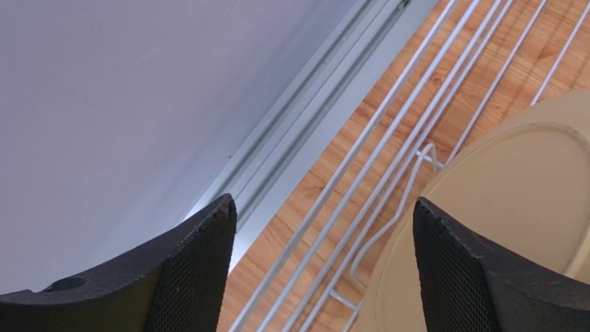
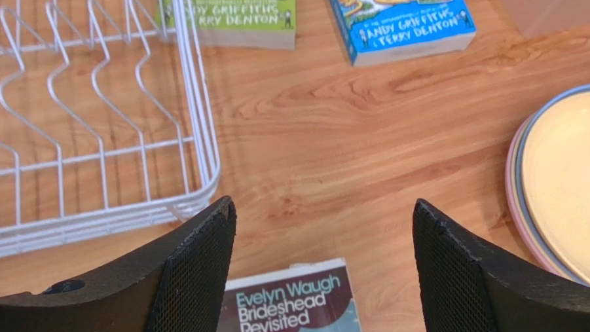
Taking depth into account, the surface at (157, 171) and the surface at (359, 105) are 7.6 in apart.
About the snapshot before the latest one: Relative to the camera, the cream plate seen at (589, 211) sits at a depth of 4.3 in.
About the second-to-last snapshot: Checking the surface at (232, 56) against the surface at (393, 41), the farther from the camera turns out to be the surface at (393, 41).
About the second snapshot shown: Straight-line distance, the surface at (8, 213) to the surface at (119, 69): 5.9 in.
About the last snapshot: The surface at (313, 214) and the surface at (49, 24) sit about 12.0 in from each other.
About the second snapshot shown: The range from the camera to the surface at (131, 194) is 14.1 in.
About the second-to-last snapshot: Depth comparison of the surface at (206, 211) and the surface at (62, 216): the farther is the surface at (62, 216).
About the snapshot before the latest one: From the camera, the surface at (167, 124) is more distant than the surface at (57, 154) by 2.1 in.
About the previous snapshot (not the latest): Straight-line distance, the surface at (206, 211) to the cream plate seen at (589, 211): 4.3 in.
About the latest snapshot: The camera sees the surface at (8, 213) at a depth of 13.6 in.
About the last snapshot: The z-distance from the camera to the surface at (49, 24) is 16.2 in.
